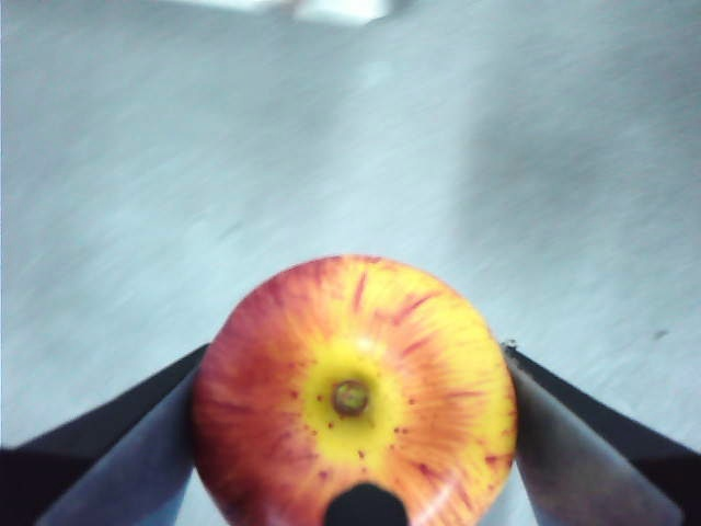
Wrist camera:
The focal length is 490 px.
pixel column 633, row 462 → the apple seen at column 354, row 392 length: 1.8 inches.
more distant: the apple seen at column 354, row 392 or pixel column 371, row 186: Pixel column 371, row 186.
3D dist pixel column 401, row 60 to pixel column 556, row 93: 3.5 inches.
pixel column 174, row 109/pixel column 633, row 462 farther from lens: Pixel column 174, row 109.
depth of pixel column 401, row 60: 11.3 inches.
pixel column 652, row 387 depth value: 10.4 inches.
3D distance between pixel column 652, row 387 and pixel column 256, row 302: 9.7 inches.
